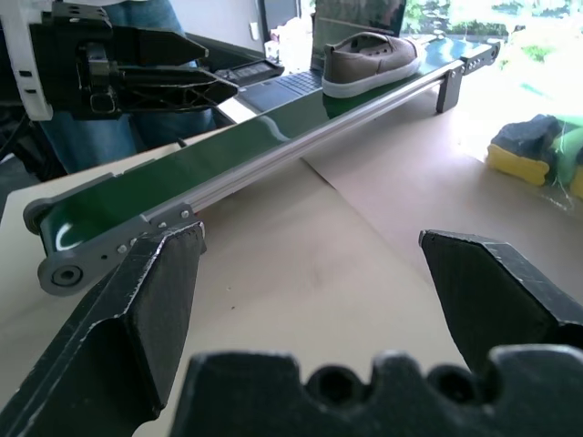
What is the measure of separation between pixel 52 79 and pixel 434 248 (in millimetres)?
231

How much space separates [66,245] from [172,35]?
7.41 inches

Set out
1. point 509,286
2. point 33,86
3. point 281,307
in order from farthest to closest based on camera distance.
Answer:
1. point 281,307
2. point 33,86
3. point 509,286

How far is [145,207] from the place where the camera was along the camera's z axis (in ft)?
1.023

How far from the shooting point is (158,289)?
69mm

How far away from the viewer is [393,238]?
14.18 inches

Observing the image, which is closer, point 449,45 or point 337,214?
point 337,214

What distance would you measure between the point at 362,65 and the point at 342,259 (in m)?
0.250

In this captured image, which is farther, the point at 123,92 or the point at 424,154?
the point at 424,154

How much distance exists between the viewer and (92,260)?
0.278 m

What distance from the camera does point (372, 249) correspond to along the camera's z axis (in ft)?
1.155

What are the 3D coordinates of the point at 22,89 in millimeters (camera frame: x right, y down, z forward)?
(-155, -74, 207)

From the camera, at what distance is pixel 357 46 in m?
0.477

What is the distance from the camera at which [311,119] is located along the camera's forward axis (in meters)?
0.410

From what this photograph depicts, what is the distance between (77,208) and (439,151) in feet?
1.376

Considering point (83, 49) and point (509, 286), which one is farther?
point (83, 49)

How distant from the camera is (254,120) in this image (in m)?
0.418

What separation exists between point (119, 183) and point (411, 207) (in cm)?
29.9

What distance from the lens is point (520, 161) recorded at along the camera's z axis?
1.294 ft

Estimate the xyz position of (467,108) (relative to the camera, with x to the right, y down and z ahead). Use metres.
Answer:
(0.274, -0.167, 0.553)

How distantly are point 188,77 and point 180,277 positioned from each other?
0.201m

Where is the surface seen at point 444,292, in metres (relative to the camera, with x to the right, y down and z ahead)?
(0.040, 0.019, 0.092)

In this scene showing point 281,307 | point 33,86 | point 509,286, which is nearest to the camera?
point 509,286
